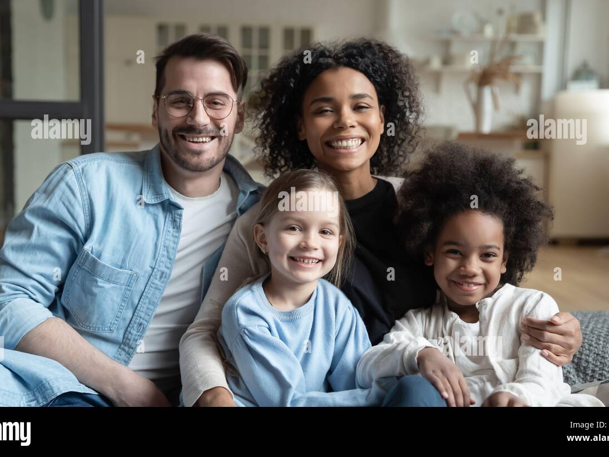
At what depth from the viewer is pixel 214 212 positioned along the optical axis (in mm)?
1471

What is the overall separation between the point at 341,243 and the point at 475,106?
194 inches

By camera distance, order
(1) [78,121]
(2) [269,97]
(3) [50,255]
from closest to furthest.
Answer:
(3) [50,255] → (2) [269,97] → (1) [78,121]

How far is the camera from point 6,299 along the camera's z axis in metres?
1.27

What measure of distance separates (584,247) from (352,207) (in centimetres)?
485

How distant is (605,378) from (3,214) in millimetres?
2287

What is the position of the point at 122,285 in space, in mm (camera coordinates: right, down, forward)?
(-385, 120, 1363)

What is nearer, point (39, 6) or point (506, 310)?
point (506, 310)

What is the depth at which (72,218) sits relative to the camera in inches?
53.2

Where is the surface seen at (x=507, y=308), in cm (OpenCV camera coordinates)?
(41, 16, 130)

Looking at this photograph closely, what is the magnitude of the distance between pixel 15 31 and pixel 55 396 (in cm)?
178

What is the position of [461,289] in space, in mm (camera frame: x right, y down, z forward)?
(318, 124, 1299)

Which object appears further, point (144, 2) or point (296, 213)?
point (144, 2)

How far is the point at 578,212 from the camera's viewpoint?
5.66 m

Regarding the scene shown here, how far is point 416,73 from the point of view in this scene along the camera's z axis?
173cm

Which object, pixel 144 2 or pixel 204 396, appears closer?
pixel 204 396

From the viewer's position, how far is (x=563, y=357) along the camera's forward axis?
4.02 ft

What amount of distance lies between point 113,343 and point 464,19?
5798 millimetres

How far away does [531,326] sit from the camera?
1248 millimetres

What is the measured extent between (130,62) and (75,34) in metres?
4.47
